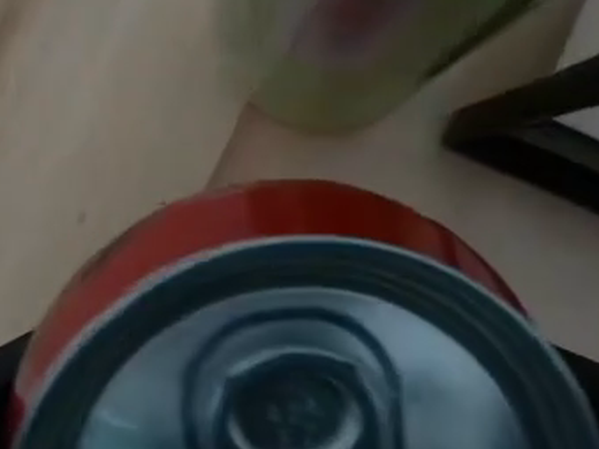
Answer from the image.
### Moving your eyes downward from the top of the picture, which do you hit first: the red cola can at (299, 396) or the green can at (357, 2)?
the green can

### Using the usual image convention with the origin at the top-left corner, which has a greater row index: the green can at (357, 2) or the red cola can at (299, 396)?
the red cola can

